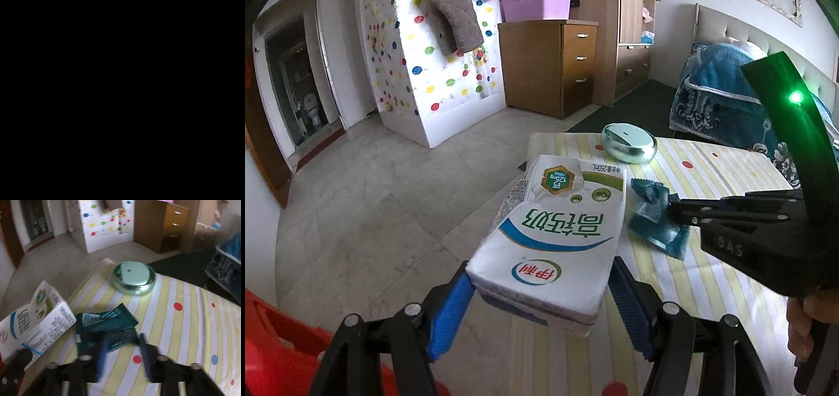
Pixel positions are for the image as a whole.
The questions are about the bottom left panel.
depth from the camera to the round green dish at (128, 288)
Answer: 157 millimeters
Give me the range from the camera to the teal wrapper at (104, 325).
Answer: 122 millimeters
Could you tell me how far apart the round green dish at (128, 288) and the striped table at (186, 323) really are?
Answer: 95 millimeters
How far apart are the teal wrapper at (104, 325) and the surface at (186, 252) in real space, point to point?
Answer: 1420 millimeters
